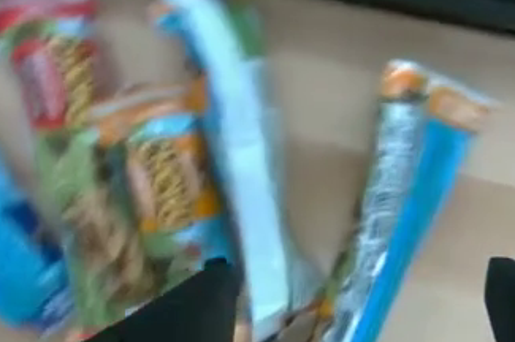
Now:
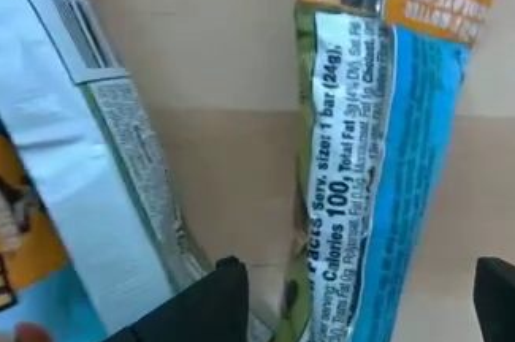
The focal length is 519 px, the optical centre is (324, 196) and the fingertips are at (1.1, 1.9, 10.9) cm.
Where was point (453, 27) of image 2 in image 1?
[465, 122]
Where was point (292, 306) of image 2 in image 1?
[340, 266]
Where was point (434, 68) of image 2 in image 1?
[450, 143]
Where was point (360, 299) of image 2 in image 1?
[384, 262]
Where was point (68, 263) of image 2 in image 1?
[228, 212]
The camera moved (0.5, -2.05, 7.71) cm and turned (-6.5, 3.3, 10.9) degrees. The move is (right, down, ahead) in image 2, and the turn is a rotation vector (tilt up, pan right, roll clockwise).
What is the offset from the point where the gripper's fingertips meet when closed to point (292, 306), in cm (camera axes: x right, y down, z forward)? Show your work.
Match in image 1: (340, 266)
Lens distortion: small
Corrected for the turn = (340, 266) rotated by (6.5, -3.3, -10.9) degrees = (318, 206)
Shift in y = 206 - 306 = -100 px
Pixels from centre = 206 - 196 = 10 px
Depth = (focal length * move down - pixels from centre * move ahead) / shift = (519 * (-2.05) - 10 * 7.71) / (-100) = (-1063.95 - 77.1) / (-100) = -1141.05 / (-100) = 11.4 cm
Right of the camera = (x - centre x) * depth / focal length = (292 - 324) * 11.4 / 519 = -0.7 cm
Down from the camera = (y - centre y) * depth / focal length = (306 - 196) * 11.4 / 519 = 2.4 cm
From the fingertips = (right, down, depth) - fingertips = (-0.7, 2.4, 11.4) - (1.1, 1.9, 10.9) = (-1.8, 0.5, 0.5) cm
If I closed now, would that point be between the fingertips? yes
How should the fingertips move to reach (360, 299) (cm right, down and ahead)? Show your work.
Match in image 1: (384, 262)
Lens distortion: small
Corrected for the turn = (384, 262) rotated by (6.5, -3.3, -10.9) degrees = (359, 193)
Shift in y = 193 - 299 = -106 px
Pixels from centre = 193 - 196 = -3 px
Depth = (focal length * move down - pixels from centre * move ahead) / shift = (519 * (-2.05) - (-3) * 7.71) / (-106) = (-1063.95 - (-23.13)) / (-106) = -1040.82 / (-106) = 9.8 cm
Right of the camera = (x - centre x) * depth / focal length = (360 - 324) * 9.8 / 519 = 0.7 cm
Down from the camera = (y - centre y) * depth / focal length = (299 - 196) * 9.8 / 519 = 1.9 cm
From the fingertips = (right, down, depth) - fingertips = (0.7, 1.9, 9.8) - (1.1, 1.9, 10.9) = (-0.4, 0.0, -1.1) cm
If I closed now, would that point be between the fingertips? yes
